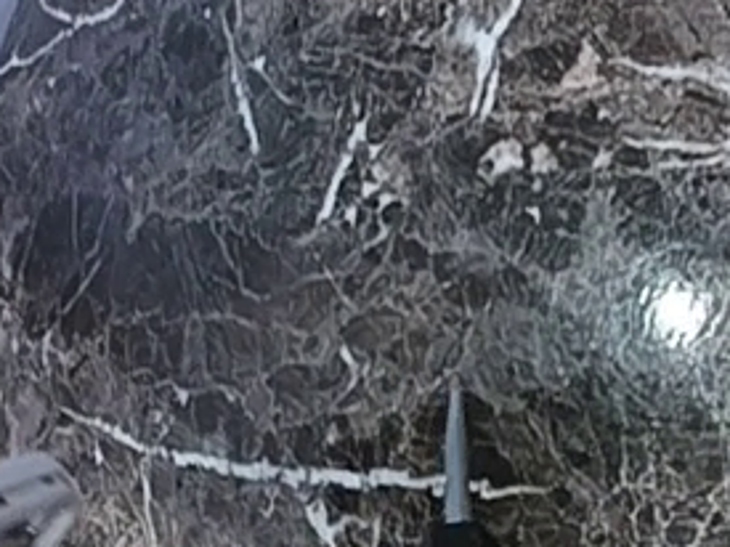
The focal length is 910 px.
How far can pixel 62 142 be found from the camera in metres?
0.499

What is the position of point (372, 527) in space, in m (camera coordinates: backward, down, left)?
(-0.276, 0.079, -0.002)

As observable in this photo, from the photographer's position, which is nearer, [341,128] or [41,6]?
[341,128]

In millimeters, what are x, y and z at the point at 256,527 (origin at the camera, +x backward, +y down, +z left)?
(-313, 89, 39)

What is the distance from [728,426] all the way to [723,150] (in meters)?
0.070

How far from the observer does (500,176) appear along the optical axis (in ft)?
0.880

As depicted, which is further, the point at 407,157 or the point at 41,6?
the point at 41,6

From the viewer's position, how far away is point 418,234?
0.287 m

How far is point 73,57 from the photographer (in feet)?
1.695

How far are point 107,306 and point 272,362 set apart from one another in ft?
0.424

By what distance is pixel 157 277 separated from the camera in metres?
0.391

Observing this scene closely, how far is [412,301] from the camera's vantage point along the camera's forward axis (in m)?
0.283

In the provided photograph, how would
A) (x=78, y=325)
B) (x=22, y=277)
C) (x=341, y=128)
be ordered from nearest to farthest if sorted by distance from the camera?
1. (x=341, y=128)
2. (x=78, y=325)
3. (x=22, y=277)

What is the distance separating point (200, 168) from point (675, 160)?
8.66 inches

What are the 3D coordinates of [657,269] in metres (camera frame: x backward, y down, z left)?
(-0.225, -0.001, -0.075)

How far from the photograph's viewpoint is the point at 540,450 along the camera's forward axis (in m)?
0.239

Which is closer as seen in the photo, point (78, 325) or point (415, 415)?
point (415, 415)

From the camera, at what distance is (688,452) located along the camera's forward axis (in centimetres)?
20.9

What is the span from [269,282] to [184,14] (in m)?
0.169

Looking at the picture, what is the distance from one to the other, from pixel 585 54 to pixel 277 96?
142mm

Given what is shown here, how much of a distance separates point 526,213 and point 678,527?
99 millimetres

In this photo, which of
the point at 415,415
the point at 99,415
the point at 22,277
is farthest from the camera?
the point at 22,277

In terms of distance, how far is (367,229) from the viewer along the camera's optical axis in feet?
1.000
